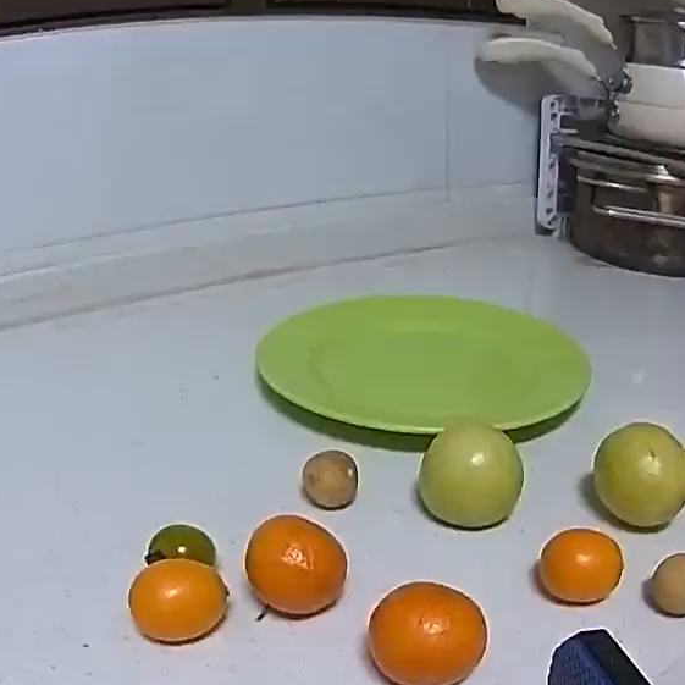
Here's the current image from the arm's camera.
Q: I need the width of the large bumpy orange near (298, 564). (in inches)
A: ~1.6 in
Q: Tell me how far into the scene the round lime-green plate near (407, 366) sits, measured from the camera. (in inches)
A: ~19.5 in
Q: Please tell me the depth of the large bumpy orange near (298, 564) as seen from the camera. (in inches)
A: ~11.2 in
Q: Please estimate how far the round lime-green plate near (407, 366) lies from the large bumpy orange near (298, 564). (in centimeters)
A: ~24.9 cm
